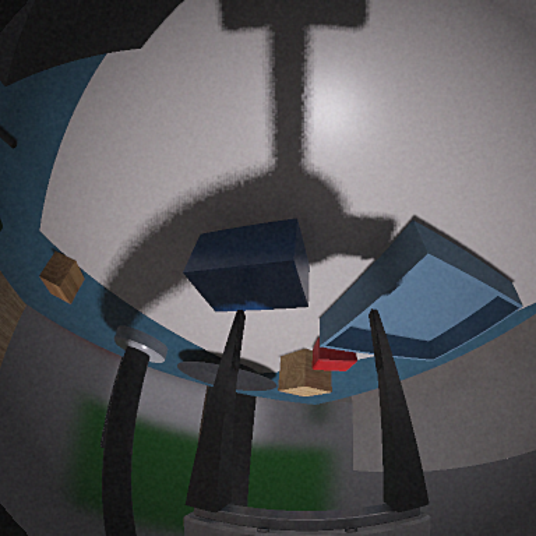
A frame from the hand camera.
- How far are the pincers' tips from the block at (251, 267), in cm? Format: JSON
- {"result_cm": 4.0}
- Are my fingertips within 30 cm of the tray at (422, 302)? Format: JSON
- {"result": true}
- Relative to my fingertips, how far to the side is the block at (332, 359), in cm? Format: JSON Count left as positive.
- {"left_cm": -2.7}
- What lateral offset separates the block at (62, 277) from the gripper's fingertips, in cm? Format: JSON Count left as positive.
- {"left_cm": 23.4}
